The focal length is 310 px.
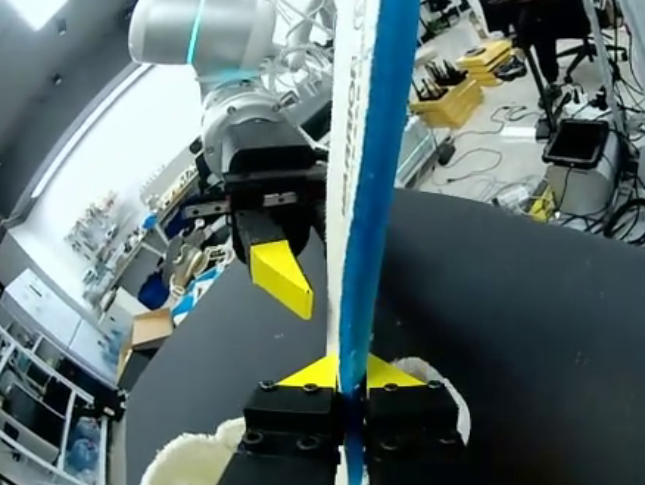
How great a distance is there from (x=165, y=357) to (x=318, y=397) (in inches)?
23.88

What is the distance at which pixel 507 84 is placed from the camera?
1.920 metres

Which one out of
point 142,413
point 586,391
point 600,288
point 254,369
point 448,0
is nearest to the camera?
point 586,391

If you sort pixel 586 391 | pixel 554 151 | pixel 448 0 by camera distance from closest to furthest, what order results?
1. pixel 586 391
2. pixel 554 151
3. pixel 448 0

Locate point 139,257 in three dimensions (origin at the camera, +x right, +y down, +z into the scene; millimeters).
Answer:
(-2589, 203, 3838)

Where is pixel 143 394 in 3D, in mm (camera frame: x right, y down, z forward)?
(-384, 314, 520)

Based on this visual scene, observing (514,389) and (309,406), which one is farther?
(514,389)

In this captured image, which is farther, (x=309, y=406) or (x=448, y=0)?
(x=448, y=0)

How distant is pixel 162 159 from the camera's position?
394.0 cm

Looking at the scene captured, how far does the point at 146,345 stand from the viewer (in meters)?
1.119

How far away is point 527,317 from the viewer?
0.592 feet

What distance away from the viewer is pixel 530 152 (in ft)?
4.357

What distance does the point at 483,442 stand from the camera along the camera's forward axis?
0.145 m

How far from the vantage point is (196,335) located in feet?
1.688

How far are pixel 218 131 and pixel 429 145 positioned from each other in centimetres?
173.9

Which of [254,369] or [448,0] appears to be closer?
[254,369]

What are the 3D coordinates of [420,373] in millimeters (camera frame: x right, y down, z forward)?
(53, 74, 157)

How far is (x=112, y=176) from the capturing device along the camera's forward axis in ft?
12.170

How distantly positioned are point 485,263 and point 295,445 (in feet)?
0.746

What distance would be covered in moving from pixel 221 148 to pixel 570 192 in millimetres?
990

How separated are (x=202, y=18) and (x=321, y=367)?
0.302 m

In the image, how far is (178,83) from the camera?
3.765m

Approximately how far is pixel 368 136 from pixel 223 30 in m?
0.277
